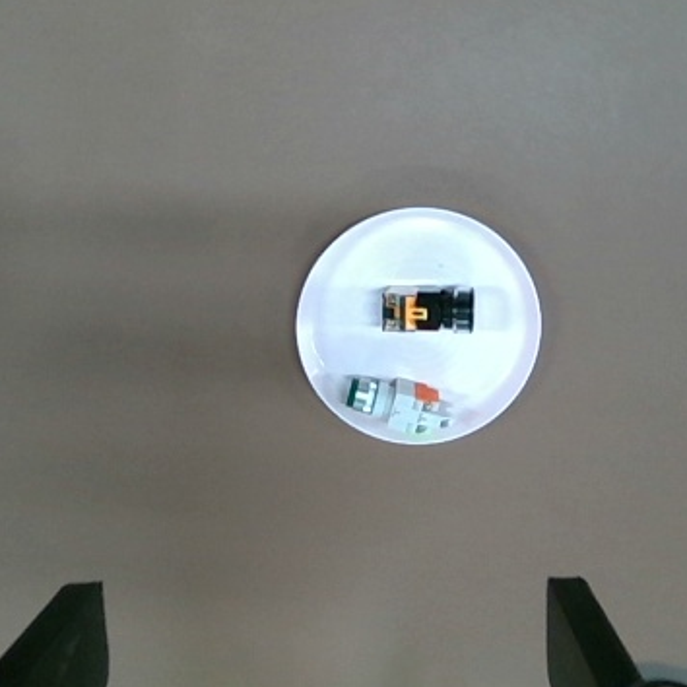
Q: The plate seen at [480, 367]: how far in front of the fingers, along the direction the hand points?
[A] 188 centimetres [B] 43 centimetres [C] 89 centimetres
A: [B]
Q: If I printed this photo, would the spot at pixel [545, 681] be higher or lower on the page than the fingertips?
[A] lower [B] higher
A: [A]
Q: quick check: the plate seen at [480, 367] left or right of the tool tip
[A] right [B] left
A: [A]
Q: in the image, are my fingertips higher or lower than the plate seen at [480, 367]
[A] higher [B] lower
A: [B]
